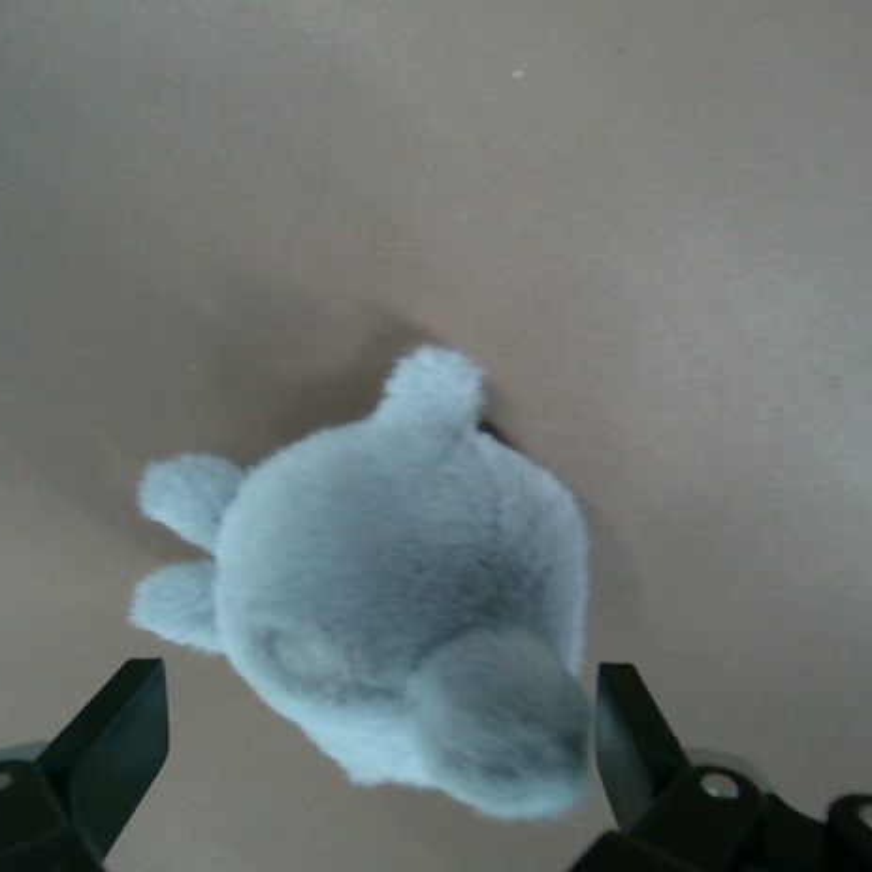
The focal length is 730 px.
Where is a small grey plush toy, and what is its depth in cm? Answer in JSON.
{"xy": [394, 579], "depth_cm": 15.3}
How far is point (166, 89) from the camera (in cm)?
18.1
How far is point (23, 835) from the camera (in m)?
0.089
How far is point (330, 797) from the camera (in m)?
0.229
